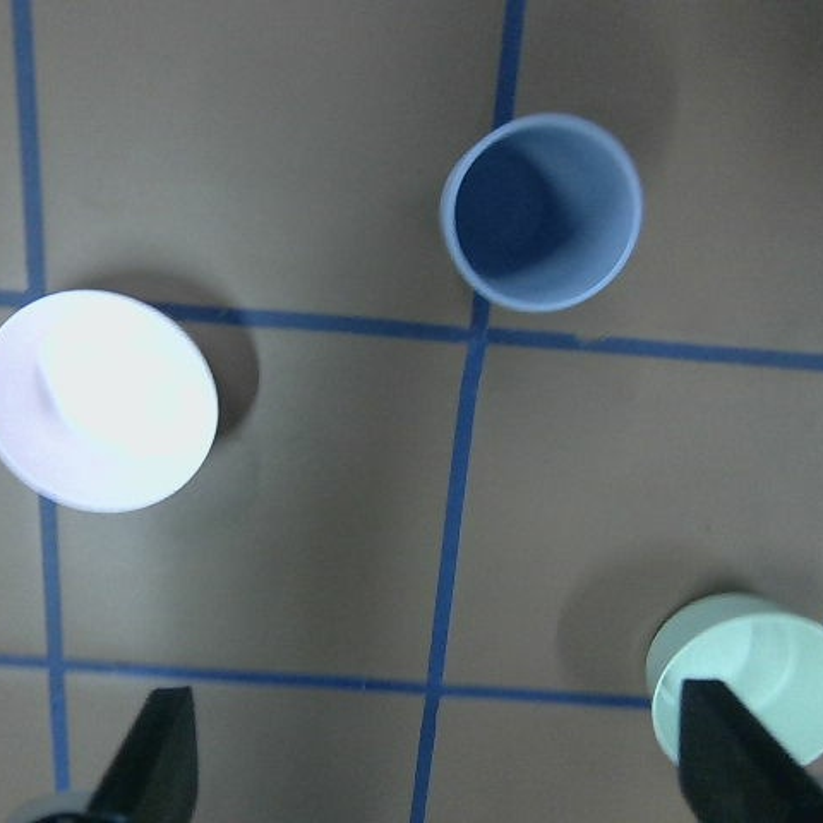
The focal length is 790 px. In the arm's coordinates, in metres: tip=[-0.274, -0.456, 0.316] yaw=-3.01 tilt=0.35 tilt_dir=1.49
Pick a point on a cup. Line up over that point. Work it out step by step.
Cup: pixel (789, 669)
Going straight down, the gripper lands at: (433, 270)
Error right in the image ≈ 0.233 m
Error up in the image ≈ -0.249 m
Image right, in the arm's axes = (cos(yaw), sin(yaw)) = (cos(-3.01), sin(-3.01)) = (-0.991, -0.131)
Image up, in the arm's axes = (-sin(yaw), cos(yaw)) = (0.131, -0.991)
Move = error right × image right + error up × image up = 0.233 × (-0.991, -0.131) + (-0.249) × (0.131, -0.991) = (-0.264, 0.216) m
Target = tip + move = (-0.274, -0.456) + (-0.264, 0.216) = (-0.538, -0.240) m
Length of the move = √((-0.264)² + 0.216²) = 0.341 m
Already lined up (within 0.02 m)? 0.341 ≥ 0.02, so no
